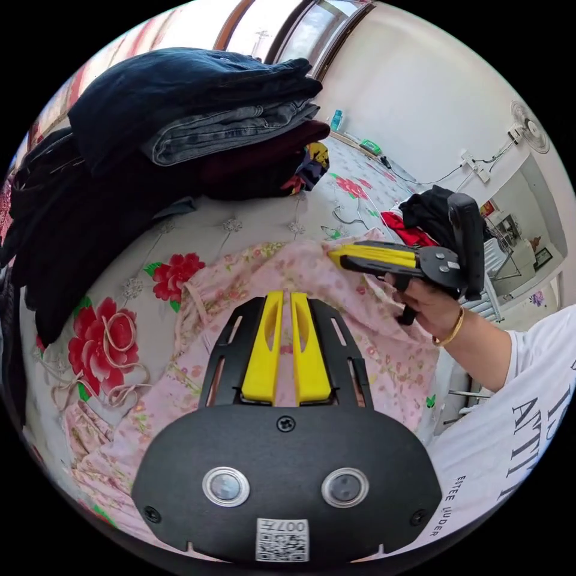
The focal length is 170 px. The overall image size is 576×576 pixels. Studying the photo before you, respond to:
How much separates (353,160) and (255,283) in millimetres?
1022

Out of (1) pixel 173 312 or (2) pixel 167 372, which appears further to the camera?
(1) pixel 173 312

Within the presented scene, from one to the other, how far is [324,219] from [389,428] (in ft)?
1.324

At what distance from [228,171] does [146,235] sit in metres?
0.186

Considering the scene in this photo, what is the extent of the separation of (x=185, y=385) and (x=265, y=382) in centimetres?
15.2

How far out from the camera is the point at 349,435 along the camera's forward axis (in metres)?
0.041

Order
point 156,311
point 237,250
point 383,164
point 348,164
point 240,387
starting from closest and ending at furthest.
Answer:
point 240,387 → point 156,311 → point 237,250 → point 348,164 → point 383,164

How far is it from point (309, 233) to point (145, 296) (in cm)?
31.5

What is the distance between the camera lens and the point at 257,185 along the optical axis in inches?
11.81

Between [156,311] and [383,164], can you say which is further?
[383,164]

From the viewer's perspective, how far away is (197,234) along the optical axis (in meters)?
0.257

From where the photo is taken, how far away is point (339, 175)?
1.816 ft

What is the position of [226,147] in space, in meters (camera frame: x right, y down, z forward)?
(-0.100, -0.227, 0.195)

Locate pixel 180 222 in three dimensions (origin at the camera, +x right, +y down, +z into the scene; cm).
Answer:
(-20.2, -13.0, 25.7)

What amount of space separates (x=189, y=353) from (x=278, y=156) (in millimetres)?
363

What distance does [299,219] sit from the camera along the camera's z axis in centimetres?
34.6

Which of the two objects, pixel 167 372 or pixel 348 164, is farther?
pixel 348 164

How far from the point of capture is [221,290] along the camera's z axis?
21.3 centimetres

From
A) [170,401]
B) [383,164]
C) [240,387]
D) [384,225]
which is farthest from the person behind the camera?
[383,164]

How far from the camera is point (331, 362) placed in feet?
0.241

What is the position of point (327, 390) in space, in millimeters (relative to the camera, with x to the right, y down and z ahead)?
(15, 40, 62)

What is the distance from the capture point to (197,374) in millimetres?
161

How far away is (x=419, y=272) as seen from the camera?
14.6cm
